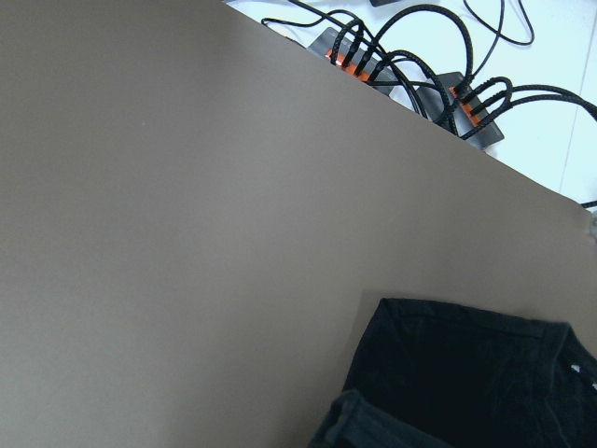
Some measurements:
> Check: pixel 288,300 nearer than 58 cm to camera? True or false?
true
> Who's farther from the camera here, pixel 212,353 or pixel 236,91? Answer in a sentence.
The more distant is pixel 236,91.
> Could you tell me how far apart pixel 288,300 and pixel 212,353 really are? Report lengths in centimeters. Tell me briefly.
About 6.5 cm.
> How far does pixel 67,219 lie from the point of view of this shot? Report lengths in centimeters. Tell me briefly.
Roughly 29.6 cm from the viewpoint.
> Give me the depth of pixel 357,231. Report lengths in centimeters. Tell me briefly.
Approximately 35.2 cm.
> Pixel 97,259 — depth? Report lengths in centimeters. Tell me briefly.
Looks like 29.3 cm.
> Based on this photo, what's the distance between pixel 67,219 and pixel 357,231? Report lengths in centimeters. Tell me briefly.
Around 21.3 cm.
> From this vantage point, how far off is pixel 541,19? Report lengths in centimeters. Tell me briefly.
Somewhere near 60.9 cm.
